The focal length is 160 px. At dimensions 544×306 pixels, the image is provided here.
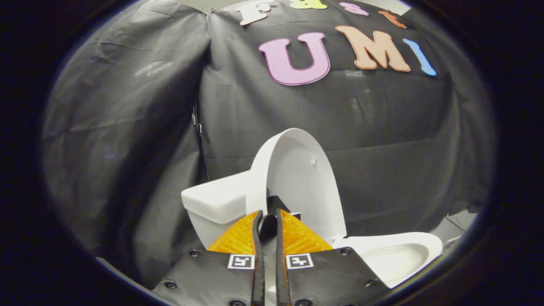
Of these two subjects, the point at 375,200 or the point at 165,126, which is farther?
the point at 375,200

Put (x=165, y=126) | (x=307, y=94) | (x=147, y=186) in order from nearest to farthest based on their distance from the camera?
(x=147, y=186) < (x=165, y=126) < (x=307, y=94)

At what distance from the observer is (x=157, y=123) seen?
43.3 centimetres

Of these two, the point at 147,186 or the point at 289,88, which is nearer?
the point at 147,186

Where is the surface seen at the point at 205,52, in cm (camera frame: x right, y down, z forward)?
(-34.5, -59.4, 58.3)

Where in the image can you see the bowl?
(394,259)

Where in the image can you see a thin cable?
(458,227)

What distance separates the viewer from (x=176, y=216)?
0.427 metres

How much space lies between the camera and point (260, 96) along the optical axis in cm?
62.2

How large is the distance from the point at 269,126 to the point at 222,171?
31.5 cm

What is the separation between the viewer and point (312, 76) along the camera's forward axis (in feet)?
1.806

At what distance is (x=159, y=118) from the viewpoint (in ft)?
1.446

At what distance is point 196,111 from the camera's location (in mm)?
627

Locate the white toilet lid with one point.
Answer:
[300,179]

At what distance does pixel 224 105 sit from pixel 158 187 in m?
0.471

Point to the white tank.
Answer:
(217, 200)

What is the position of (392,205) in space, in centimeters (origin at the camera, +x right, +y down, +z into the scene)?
(60.8, 30.7, 56.1)

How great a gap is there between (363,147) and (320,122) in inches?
8.63

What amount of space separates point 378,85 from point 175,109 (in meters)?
0.844

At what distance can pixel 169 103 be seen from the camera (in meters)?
0.470

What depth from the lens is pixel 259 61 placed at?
23.13 inches
